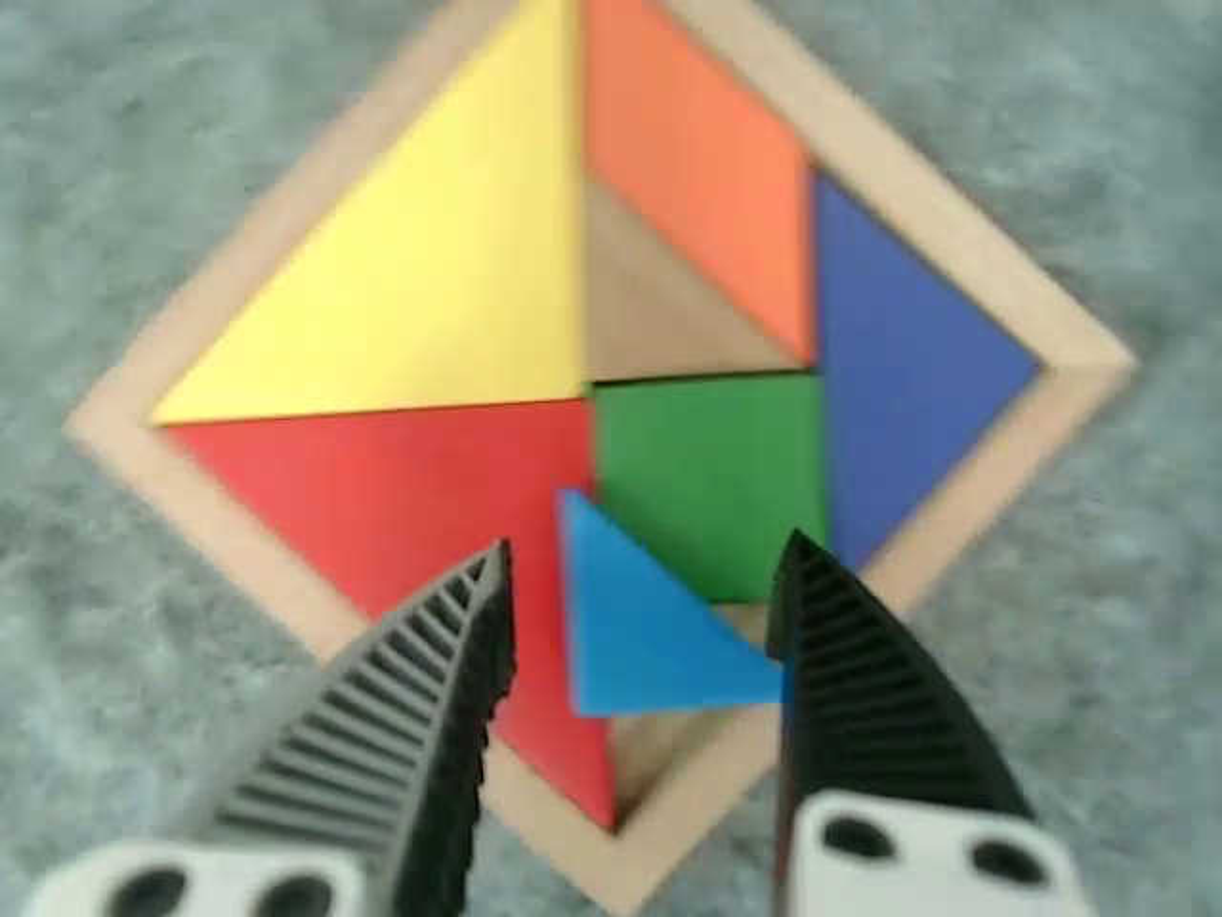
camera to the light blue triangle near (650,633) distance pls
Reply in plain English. About 12.9 centimetres from the camera.
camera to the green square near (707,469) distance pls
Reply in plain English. About 13.1 centimetres from the camera.
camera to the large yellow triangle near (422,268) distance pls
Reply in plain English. About 13.0 centimetres from the camera.
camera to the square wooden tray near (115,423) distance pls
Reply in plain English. About 13.2 centimetres from the camera.
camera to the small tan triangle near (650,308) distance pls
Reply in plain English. About 13.1 centimetres from the camera.
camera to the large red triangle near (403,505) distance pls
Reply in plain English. About 13.1 centimetres from the camera.
